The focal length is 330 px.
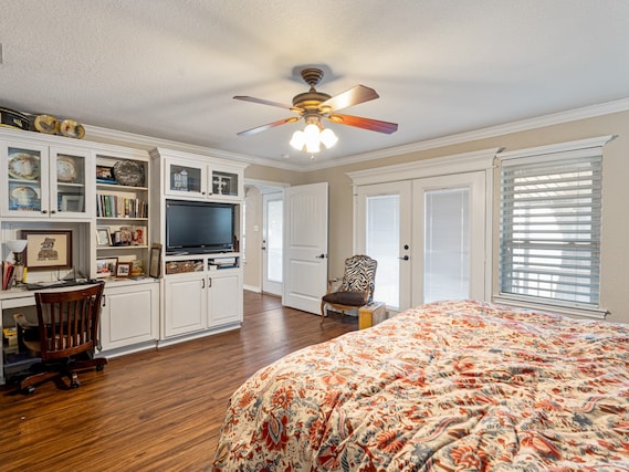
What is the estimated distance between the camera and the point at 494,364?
137 cm

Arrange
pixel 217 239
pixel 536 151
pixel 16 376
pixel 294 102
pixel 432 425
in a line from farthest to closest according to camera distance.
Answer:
pixel 217 239, pixel 536 151, pixel 16 376, pixel 294 102, pixel 432 425

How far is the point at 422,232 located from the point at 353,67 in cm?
253

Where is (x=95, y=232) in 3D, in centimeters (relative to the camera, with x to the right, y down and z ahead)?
(-230, -3, 338)

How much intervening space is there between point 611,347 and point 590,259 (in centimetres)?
204

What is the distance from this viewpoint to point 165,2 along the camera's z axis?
1.62 metres

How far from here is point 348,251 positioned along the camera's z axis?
5.10 metres

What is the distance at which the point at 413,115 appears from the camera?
326 cm

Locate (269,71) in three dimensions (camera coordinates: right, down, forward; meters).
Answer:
(-0.32, -1.17, 2.31)

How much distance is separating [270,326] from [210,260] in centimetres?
126

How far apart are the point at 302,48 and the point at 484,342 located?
196 centimetres

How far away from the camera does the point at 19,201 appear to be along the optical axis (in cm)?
299

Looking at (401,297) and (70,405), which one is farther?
(401,297)

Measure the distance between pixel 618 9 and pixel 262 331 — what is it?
425 cm

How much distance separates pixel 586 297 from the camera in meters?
3.19

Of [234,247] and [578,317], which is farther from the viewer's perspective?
[234,247]

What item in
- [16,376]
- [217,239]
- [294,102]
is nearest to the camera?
[294,102]

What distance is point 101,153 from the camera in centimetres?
342

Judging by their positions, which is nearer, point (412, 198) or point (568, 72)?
point (568, 72)

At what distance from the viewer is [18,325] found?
289 centimetres

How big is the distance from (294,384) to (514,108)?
3237mm

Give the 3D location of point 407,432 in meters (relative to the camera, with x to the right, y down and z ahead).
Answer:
(0.26, 0.56, 0.94)

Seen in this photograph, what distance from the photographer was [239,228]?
4485 mm
